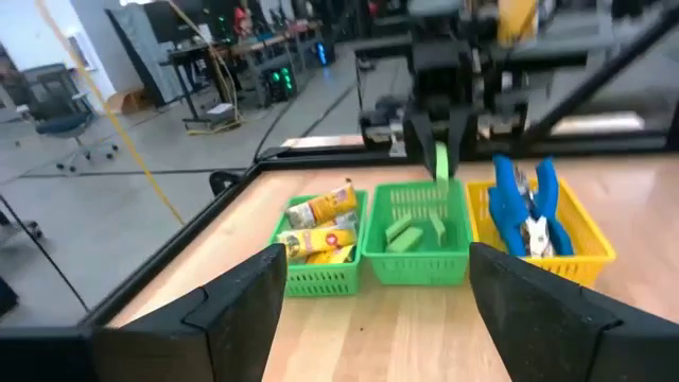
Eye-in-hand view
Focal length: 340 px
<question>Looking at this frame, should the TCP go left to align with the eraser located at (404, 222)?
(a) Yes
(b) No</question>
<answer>b</answer>
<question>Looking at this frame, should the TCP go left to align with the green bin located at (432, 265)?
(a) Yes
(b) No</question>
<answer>b</answer>
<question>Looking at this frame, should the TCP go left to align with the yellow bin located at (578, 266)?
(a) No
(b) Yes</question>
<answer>a</answer>
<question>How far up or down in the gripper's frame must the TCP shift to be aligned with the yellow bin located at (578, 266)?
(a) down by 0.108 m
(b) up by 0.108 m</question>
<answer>a</answer>
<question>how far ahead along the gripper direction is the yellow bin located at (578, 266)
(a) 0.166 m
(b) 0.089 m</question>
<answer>a</answer>
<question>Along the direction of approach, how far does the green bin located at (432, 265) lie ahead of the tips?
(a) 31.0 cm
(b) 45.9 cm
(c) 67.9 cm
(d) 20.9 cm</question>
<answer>d</answer>
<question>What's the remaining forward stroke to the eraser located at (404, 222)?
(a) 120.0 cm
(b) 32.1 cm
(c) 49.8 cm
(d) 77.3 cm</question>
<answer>b</answer>
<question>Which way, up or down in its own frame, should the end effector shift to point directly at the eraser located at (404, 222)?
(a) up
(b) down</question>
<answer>b</answer>
